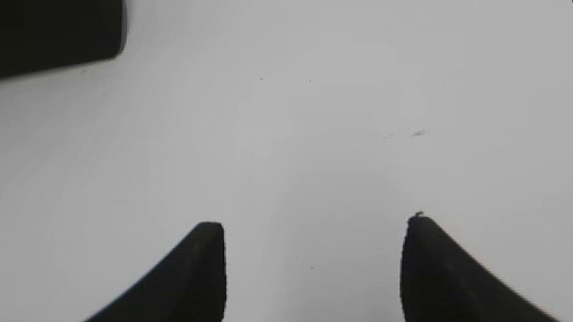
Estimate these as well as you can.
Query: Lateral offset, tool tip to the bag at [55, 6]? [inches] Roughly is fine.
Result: 8in left
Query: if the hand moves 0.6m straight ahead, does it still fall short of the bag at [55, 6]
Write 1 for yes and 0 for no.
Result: 0
